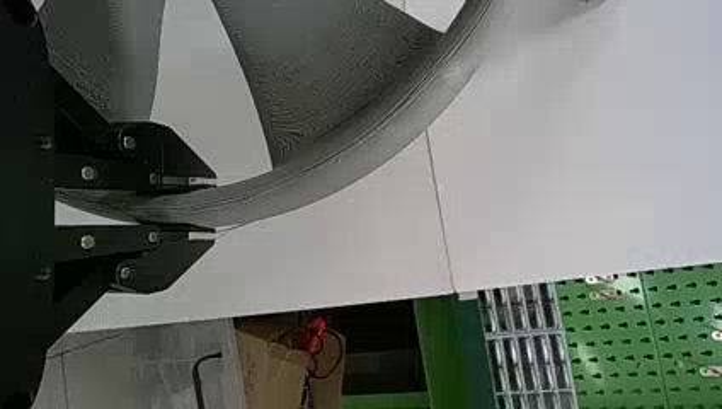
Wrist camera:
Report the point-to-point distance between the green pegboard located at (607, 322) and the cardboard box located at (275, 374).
97.7 cm
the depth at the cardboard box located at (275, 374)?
78.3 cm
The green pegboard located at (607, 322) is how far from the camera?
109.8 cm
